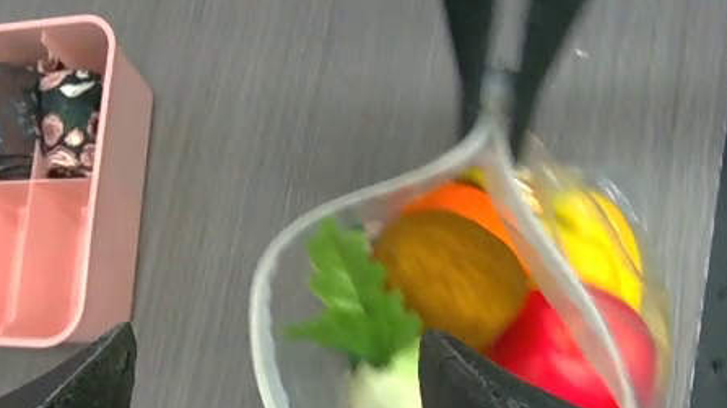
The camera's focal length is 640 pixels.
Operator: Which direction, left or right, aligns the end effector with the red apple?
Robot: right
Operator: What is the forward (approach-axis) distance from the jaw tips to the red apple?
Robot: 60 mm
